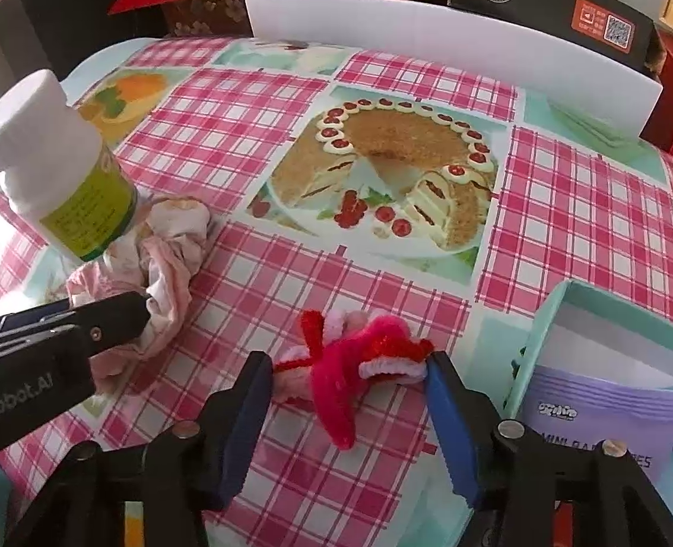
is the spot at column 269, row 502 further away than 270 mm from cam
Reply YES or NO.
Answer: NO
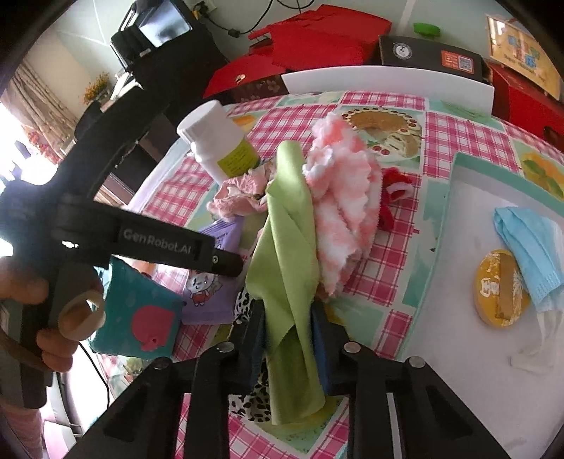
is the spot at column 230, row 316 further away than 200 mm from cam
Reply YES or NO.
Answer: NO
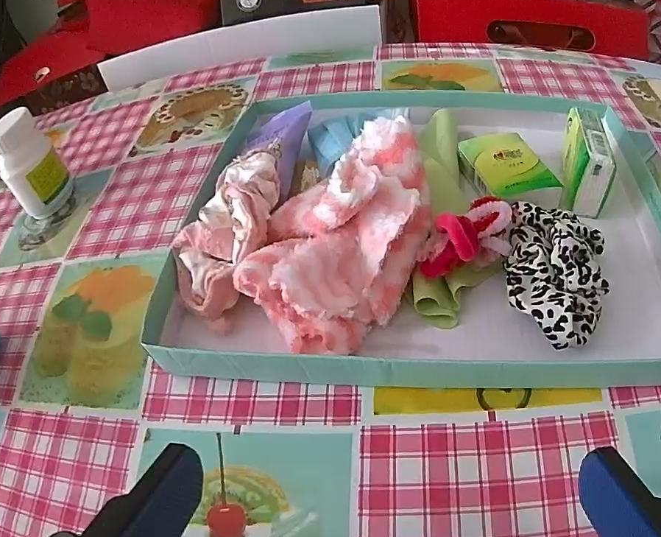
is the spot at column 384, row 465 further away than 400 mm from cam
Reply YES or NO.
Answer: NO
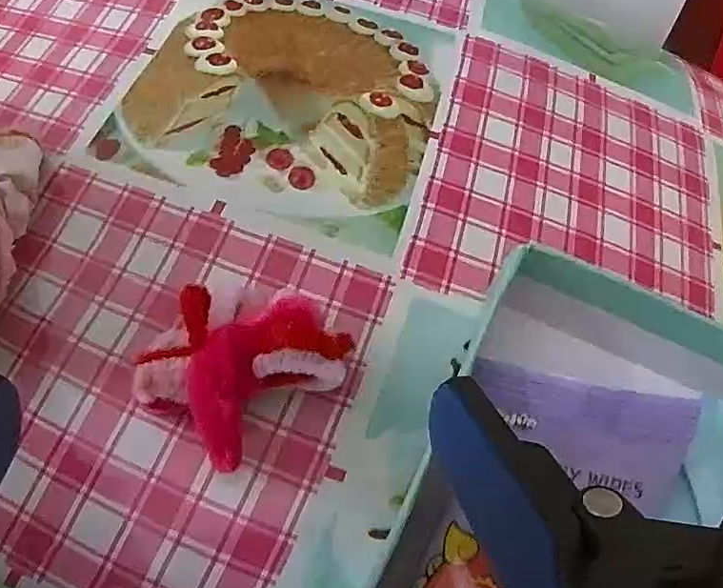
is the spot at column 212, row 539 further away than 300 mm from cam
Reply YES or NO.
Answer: NO
